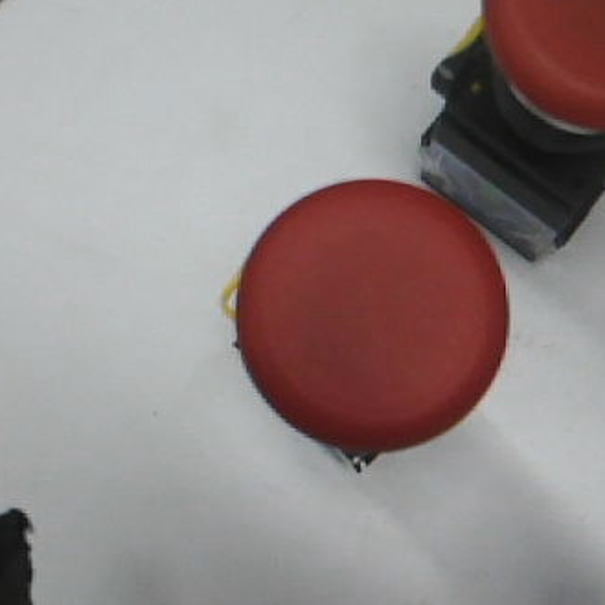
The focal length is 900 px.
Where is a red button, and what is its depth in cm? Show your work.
Pixel: (370, 291)
Edge pixels: (372, 181), (372, 451)
Size in pixels = 451 − 181 = 270 px
Physical size ≈ 3.8 cm
Depth = focal length × physical size ÷ size in pixels = 900 × 3.8 ÷ 270 = 12.7 cm
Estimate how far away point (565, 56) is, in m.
0.129
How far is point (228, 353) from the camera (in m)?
0.197
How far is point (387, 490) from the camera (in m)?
0.194
